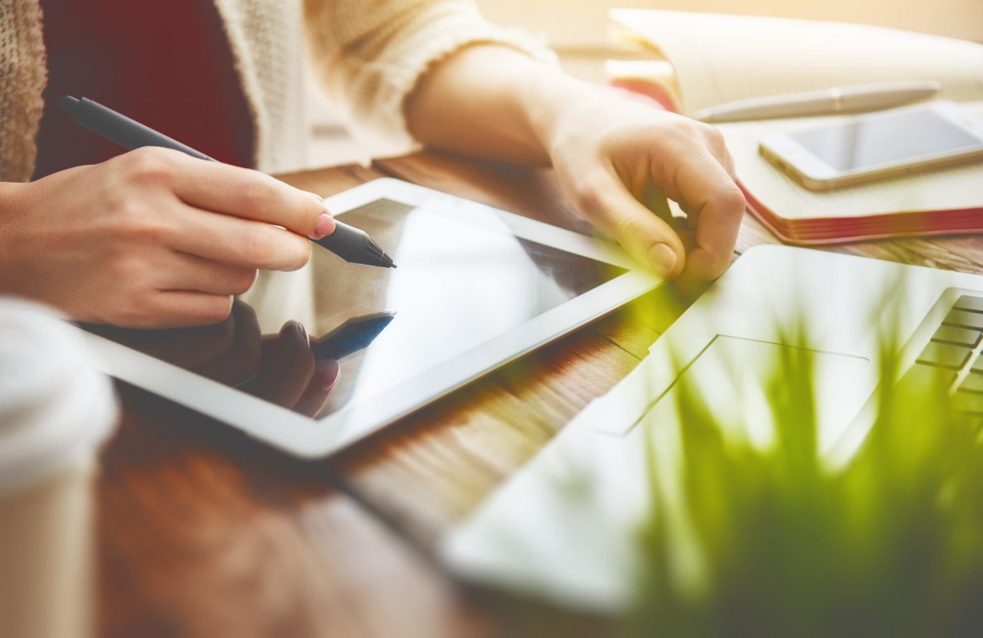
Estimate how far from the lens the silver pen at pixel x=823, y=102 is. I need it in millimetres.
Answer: ~622 millimetres
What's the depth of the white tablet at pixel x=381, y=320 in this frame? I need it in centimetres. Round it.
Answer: ~38 centimetres
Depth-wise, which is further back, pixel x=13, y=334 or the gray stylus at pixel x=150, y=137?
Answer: the gray stylus at pixel x=150, y=137
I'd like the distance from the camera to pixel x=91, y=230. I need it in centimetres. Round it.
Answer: ~38 centimetres
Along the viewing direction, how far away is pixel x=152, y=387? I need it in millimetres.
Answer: ~338 millimetres
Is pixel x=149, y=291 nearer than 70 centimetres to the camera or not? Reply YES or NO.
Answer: YES
